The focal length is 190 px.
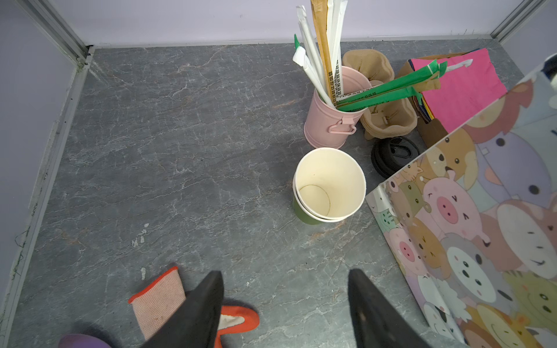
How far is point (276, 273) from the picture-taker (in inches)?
12.31

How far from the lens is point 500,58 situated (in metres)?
0.56

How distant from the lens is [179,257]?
1.024 ft

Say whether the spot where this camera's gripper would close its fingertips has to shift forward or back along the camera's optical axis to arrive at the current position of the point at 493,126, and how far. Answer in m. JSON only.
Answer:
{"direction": "forward", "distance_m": 0.048}

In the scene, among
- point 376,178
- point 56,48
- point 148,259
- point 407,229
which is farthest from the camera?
point 56,48

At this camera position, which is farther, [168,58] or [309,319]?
[168,58]

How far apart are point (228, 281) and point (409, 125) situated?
1.346 ft

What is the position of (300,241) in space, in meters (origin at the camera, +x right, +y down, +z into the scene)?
(0.033, 0.112, 0.334)

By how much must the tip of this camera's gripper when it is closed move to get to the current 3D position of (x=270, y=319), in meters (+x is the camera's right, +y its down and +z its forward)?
(-0.016, 0.156, 0.195)

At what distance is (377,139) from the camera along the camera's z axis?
422 mm

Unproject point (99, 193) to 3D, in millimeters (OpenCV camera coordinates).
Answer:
(-316, 36, 340)

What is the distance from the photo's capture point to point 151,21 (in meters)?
0.46

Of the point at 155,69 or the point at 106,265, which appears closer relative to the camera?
the point at 106,265

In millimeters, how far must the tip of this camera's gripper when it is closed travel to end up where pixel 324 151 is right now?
188

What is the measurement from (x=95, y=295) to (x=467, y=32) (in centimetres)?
107.2

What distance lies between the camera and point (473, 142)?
163 mm

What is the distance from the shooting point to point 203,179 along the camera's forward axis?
361 mm

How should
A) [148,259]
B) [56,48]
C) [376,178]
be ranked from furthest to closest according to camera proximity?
1. [56,48]
2. [376,178]
3. [148,259]

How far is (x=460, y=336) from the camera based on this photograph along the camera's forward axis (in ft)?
0.80

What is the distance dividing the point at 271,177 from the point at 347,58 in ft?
1.00

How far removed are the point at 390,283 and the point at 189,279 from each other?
322 mm

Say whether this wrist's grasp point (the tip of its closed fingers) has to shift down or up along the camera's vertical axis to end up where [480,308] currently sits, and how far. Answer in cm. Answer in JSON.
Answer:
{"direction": "down", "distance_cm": 8.5}

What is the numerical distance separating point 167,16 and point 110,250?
47.9 cm

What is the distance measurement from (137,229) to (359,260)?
37.4 cm

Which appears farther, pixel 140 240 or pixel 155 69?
pixel 155 69

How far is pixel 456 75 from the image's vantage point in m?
0.44

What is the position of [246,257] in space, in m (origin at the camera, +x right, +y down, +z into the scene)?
(-0.057, 0.132, 0.319)
